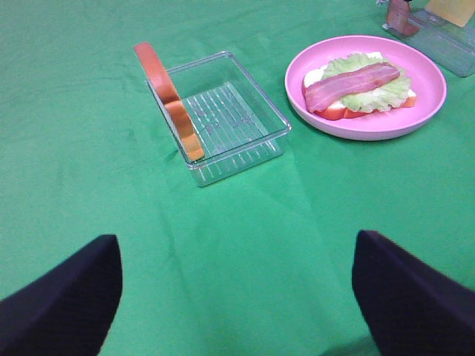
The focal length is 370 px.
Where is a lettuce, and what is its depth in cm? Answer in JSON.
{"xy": [390, 96], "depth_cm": 48.8}
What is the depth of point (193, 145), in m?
0.451
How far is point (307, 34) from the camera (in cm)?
64.5
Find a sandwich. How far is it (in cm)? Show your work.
Location: (360, 84)
Edge pixels: (303, 94), (406, 75)
Apparent span = √((406 − 303)² + (94 − 75)²) = 105 px
True span ≈ 14.1 cm
Distance = focal length × true span / apparent span = 370 × 14.1 / 105 = 49.7 cm
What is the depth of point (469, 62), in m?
0.556
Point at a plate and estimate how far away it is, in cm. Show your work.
Location: (375, 126)
Edge pixels: (286, 87), (446, 87)
Apparent span = 446 − 286 = 160 px
True span ≈ 20.6 cm
Distance = focal length × true span / apparent span = 370 × 20.6 / 160 = 47.6 cm
